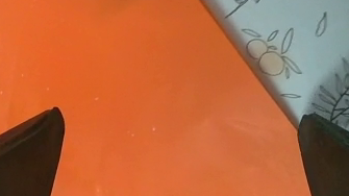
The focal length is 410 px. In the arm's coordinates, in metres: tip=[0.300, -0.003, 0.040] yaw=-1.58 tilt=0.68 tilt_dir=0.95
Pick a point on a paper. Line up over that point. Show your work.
Paper: pixel (5, 28)
Spot straight below the gripper: (216, 88)
Error right in the picture: about -0.136 m
Error up in the picture: about -0.003 m
Picture right, in the arm's axes = (cos(yaw), sin(yaw)) = (cos(-1.58), sin(-1.58)) = (-0.009, -1.000)
Picture up, in the arm's axes = (-sin(yaw), cos(yaw)) = (1.000, -0.009)
Move = error right * picture right + error up * picture up = -0.136 * (-0.009, -1.000) + (-0.003) * (1.000, -0.009) = (-0.002, 0.136) m
Goal = tip + move = (0.300, -0.003) + (-0.002, 0.136) = (0.298, 0.133) m
Length of the move = sqrt((-0.002)^2 + 0.136^2) = 0.136 m
Lined up already (within 0.02 m)? 0.136 >= 0.02, so no
